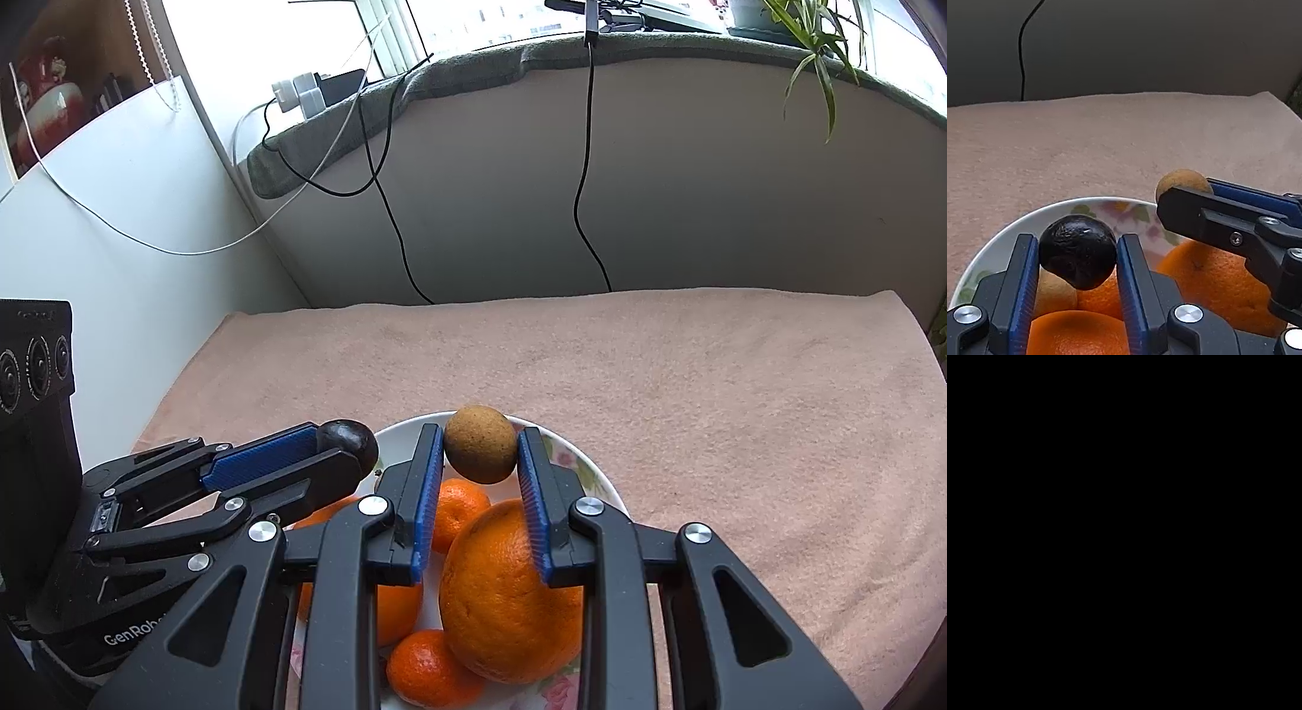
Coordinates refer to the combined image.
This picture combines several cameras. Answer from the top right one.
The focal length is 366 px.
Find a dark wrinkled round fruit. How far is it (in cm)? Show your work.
Location: (1077, 253)
Edges: (1061, 278), (1098, 220)
Size in the image = sqrt((1098 - 1061)^2 + (278 - 220)^2) = 69 px
Physical size: about 2.4 cm
Distance = focal length * physical size / size in the image = 366 * 2.4 / 69 = 12.7 cm
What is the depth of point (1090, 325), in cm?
12.3
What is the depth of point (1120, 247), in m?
0.115
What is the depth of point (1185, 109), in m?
0.363
